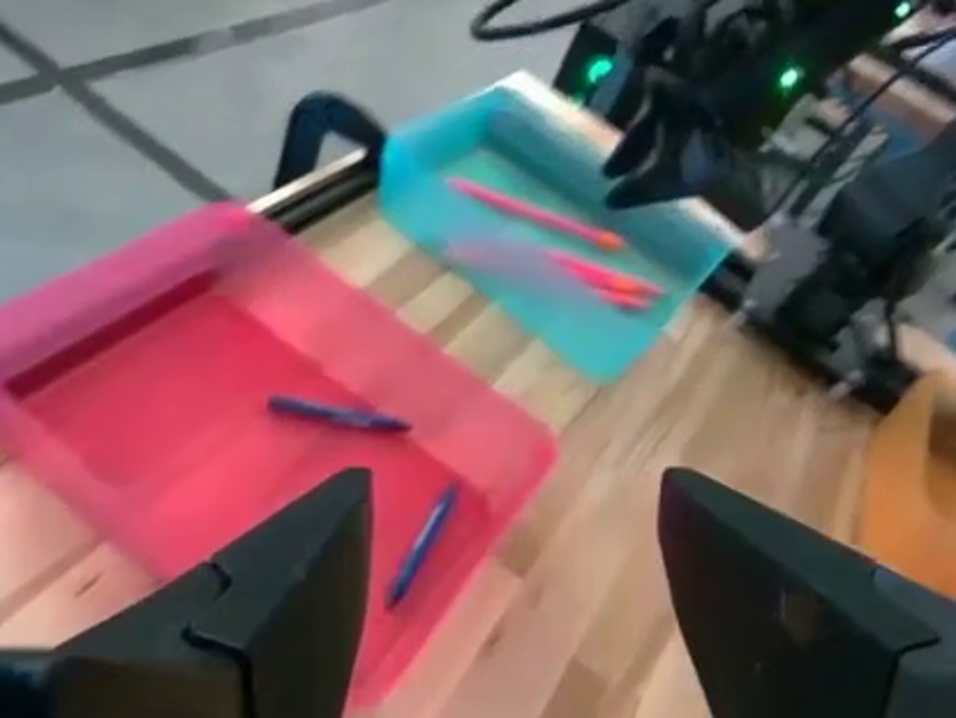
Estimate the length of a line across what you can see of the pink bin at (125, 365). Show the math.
Physical size ~ 19.4 cm
Edges: (139, 559), (345, 283)
Size in pixels = sqrt((345 - 139)**2 + (559 - 283)**2) = 344 px
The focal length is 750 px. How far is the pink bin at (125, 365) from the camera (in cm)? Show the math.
Distance from the camera = focal length * physical size / size in pixels = 750 * 19.4 / 344 = 42.3 cm
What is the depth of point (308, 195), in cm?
57.7
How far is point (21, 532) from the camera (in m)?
0.36
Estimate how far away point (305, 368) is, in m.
0.48
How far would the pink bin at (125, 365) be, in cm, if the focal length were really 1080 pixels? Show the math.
Distance from the camera = focal length * physical size / size in pixels = 1080 * 19.4 / 344 = 60.9 cm
